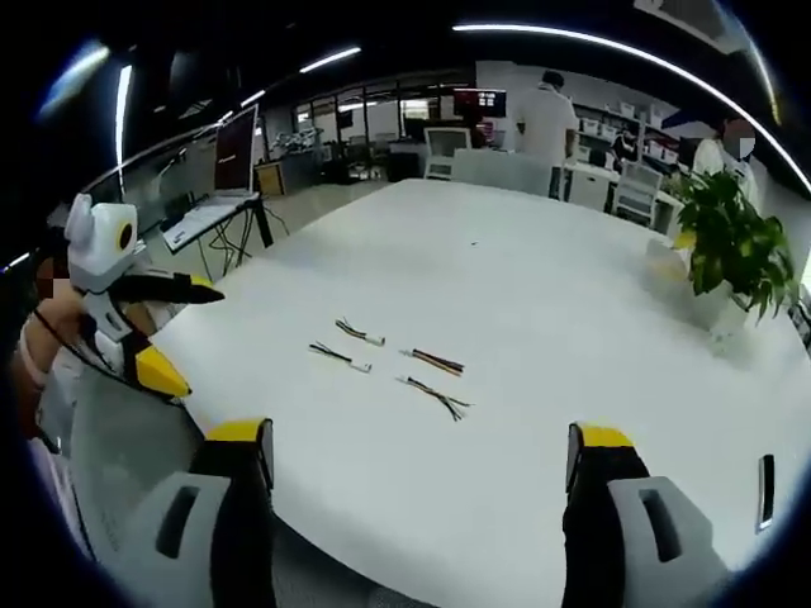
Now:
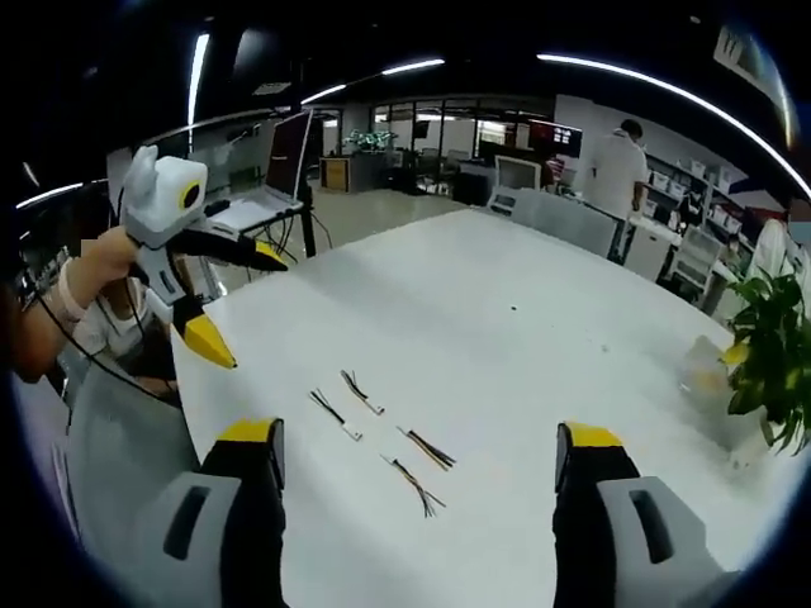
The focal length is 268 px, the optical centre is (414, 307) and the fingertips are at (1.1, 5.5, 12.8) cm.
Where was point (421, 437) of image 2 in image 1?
[425, 353]
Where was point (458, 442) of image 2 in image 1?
[462, 351]
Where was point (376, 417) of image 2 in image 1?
[379, 348]
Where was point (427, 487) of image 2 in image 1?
[447, 393]
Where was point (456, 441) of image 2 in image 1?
[460, 350]
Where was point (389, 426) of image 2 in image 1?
[393, 352]
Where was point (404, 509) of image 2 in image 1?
[430, 418]
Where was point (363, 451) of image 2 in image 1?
[375, 379]
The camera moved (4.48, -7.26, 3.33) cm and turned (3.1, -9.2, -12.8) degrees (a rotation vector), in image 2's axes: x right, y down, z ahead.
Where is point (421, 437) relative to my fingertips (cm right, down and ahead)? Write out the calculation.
Match in image 1: (425, 353)
Lens distortion: too large to triangulate
Estimated depth ≈ 29.7 cm
Right of the camera ≈ 0.8 cm
Down from the camera ≈ 15.7 cm
From the fingertips = (right, down, depth) − fingertips = (0.8, 15.7, 29.7) − (1.1, 5.5, 12.8) = (-0.3, 10.2, 16.9) cm
Would closing now pinch that exact spot? no
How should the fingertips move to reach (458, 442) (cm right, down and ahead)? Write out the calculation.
Match in image 1: (462, 351)
Lens distortion: too large to triangulate
Estimated depth ≈ 29.2 cm
Right of the camera ≈ 5.3 cm
Down from the camera ≈ 16.3 cm
From the fingertips = (right, down, depth) − fingertips = (5.3, 16.3, 29.2) − (1.1, 5.5, 12.8) = (4.2, 10.8, 16.4) cm
Would closing now pinch that exact spot? no
